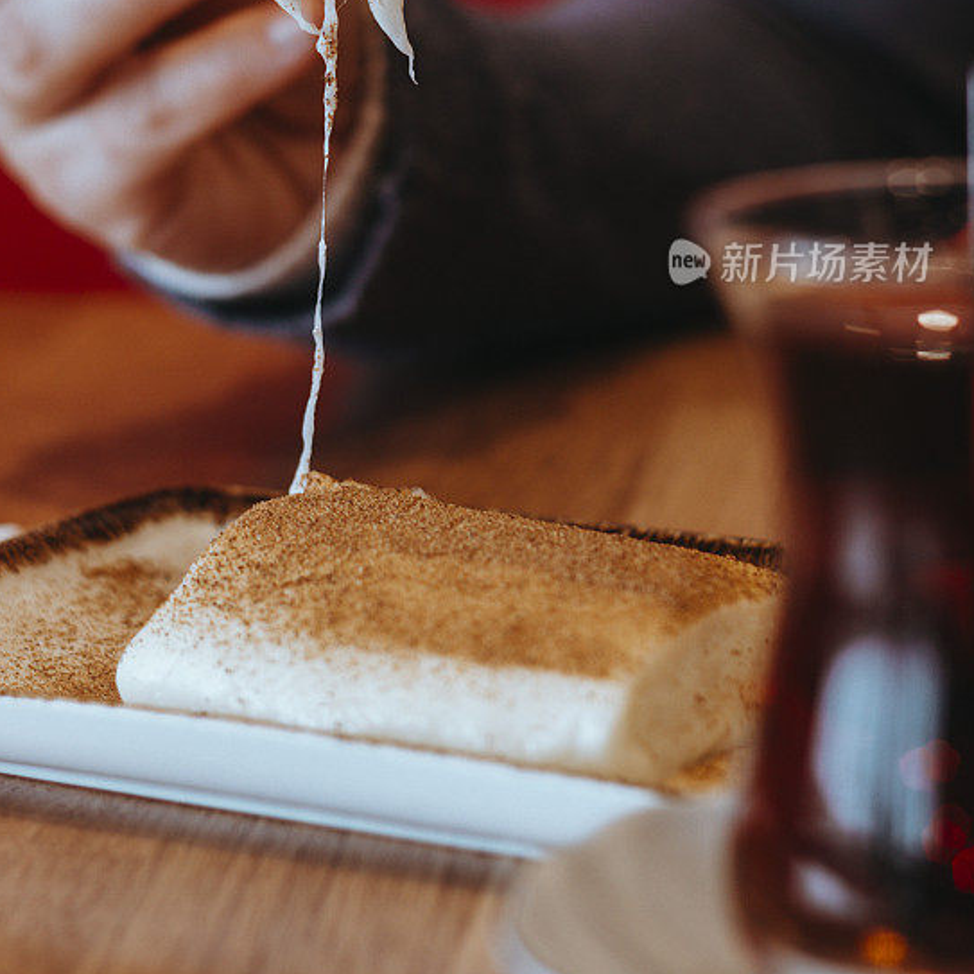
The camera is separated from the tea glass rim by 0.383 m.
